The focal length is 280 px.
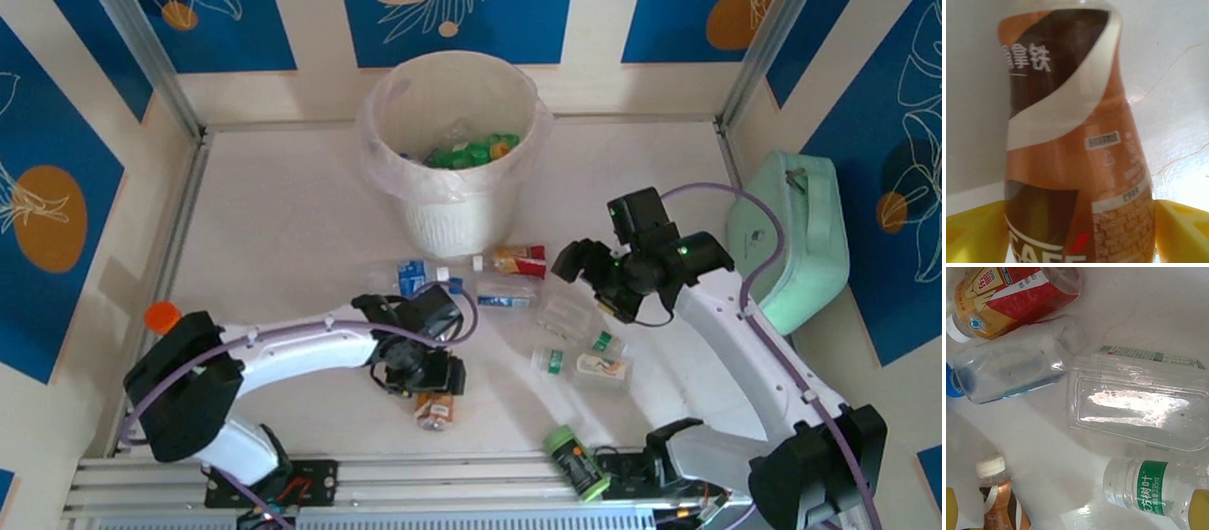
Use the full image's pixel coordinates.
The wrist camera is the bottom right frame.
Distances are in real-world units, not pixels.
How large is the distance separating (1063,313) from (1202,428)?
0.151m

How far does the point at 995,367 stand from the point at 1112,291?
0.375 feet

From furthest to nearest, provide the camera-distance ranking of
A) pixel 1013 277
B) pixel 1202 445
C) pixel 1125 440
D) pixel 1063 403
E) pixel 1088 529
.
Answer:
1. pixel 1088 529
2. pixel 1063 403
3. pixel 1125 440
4. pixel 1013 277
5. pixel 1202 445

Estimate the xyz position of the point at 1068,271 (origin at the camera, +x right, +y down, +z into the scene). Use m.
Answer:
(-0.007, -0.097, 0.215)

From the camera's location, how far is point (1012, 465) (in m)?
0.333

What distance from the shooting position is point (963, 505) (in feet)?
1.321

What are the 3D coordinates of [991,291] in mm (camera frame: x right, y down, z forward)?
(-65, -80, 210)

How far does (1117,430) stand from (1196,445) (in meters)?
0.049

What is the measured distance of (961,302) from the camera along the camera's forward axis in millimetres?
226

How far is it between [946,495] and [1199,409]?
0.138 m

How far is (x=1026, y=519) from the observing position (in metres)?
0.319

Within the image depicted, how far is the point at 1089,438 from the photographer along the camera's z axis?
0.274 m

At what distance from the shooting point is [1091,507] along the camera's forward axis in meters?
0.295

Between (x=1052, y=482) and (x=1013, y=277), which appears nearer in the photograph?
(x=1013, y=277)

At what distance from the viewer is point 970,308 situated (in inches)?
8.82

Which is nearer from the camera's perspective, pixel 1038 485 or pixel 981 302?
pixel 981 302

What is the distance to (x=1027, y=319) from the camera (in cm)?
22.6
